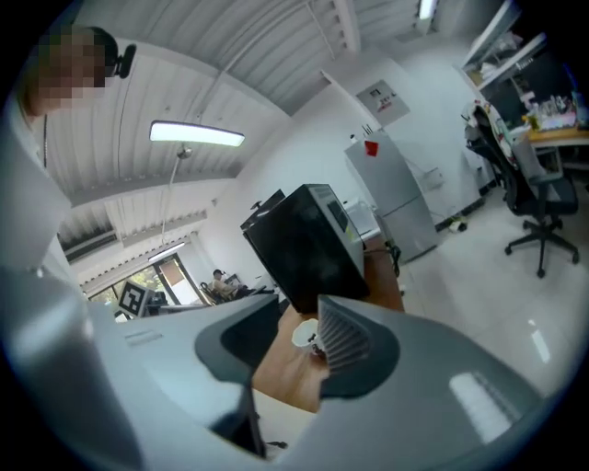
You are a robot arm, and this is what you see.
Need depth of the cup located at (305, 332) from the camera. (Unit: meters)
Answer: Estimated at 0.401 m.
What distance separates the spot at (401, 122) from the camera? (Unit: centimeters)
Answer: Depth: 121.1 cm.
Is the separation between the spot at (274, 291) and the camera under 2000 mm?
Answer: No
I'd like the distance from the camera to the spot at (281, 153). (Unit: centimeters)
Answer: Around 224.1 cm.
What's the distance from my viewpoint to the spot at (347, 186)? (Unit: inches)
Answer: Roughly 75.4 in from the viewpoint.
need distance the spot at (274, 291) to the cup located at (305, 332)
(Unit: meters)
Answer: Somewhere around 2.866 m.
